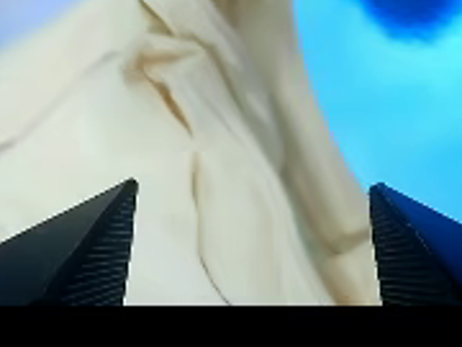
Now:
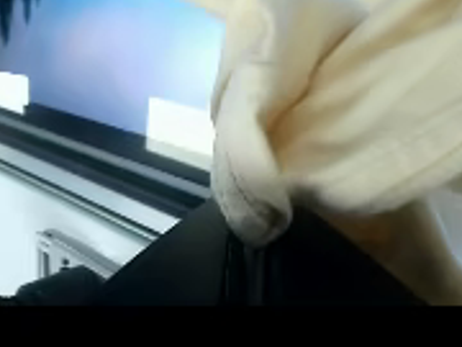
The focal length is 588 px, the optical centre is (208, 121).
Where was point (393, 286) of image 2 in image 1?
on the gripper
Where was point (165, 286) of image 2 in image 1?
on the gripper
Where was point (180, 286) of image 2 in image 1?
on the gripper
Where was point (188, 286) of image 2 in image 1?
on the gripper
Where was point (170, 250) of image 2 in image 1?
on the gripper
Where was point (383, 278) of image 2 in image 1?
on the gripper
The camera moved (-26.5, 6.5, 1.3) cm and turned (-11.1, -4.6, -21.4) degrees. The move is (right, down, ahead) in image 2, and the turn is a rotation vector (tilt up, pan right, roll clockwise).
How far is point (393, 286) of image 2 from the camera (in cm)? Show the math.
Match in image 1: it moves with the camera, so can't triangulate
Estimated depth: about 11.0 cm
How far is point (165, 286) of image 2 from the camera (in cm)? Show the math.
Match in image 1: it moves with the camera, so can't triangulate
Estimated depth: about 10.9 cm
